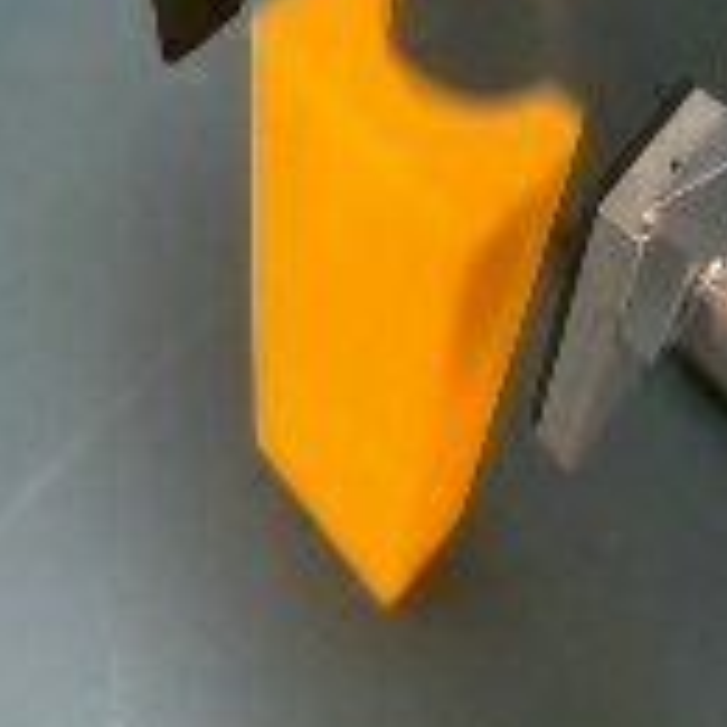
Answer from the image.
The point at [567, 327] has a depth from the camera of 129 millimetres.
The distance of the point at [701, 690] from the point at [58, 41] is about 231 millimetres.
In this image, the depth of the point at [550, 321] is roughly 244 millimetres.
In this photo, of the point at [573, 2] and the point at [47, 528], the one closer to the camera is the point at [47, 528].
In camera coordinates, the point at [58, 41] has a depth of 274 millimetres.
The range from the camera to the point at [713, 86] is 228 millimetres.
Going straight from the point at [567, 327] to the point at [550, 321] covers 117 millimetres.
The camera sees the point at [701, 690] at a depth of 204 millimetres.
